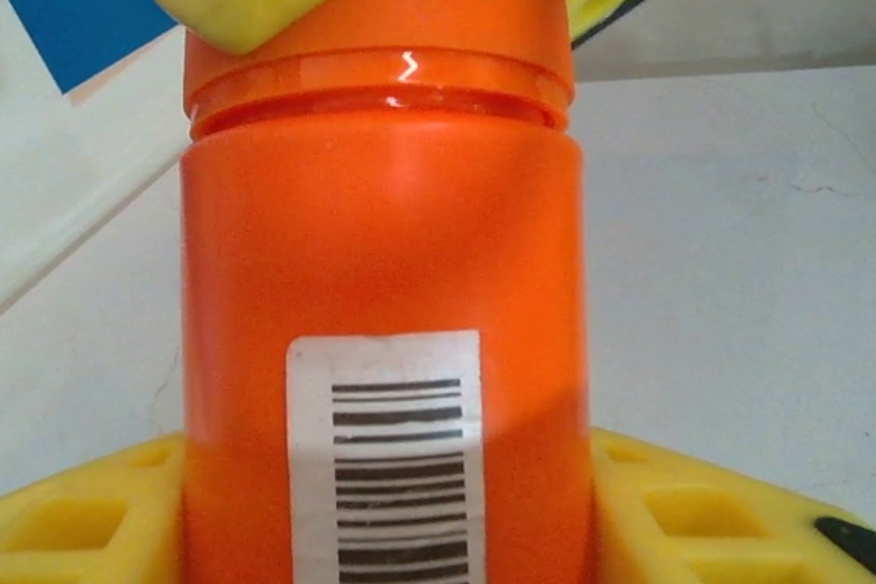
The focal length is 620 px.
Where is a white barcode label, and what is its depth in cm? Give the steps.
Pixel: (385, 409)
Edge pixels: (291, 474), (482, 468)
Size in pixels = √((482 - 291)² + (474 - 468)²) = 191 px
Actual size ≈ 1.9 cm
Depth = focal length × actual size / size in pixels = 620 × 1.9 / 191 = 6.2 cm
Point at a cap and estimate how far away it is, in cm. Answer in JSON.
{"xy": [462, 10], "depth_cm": 6.2}
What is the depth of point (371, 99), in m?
0.062
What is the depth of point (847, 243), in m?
0.367
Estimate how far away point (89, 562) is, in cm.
5.6
